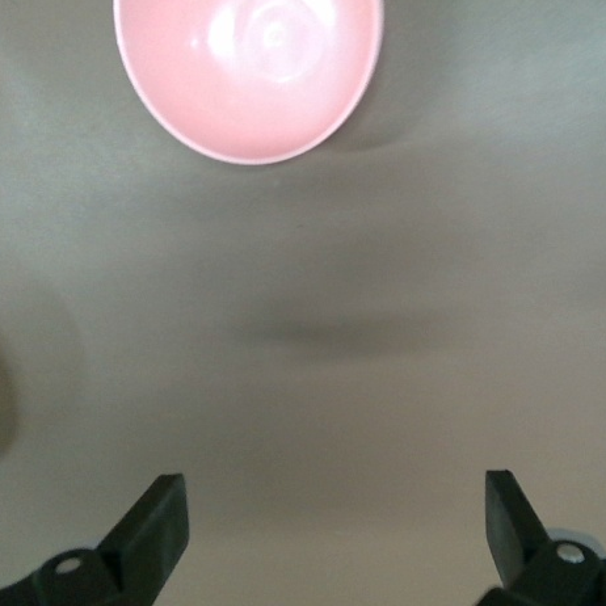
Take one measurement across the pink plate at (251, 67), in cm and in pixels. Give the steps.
True size ≈ 12.9 cm
Edge pixels: (126, 70), (373, 70)
Size in the image = 373 - 126 = 247 px
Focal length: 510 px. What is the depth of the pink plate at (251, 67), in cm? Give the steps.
Depth = focal length * true size / size in the image = 510 * 12.9 / 247 = 26.6 cm
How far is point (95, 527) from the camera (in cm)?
44.2
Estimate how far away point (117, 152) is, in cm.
33.1
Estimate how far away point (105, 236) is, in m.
0.35
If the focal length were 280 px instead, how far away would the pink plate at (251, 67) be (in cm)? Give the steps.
Depth = focal length * true size / size in the image = 280 * 12.9 / 247 = 14.6 cm
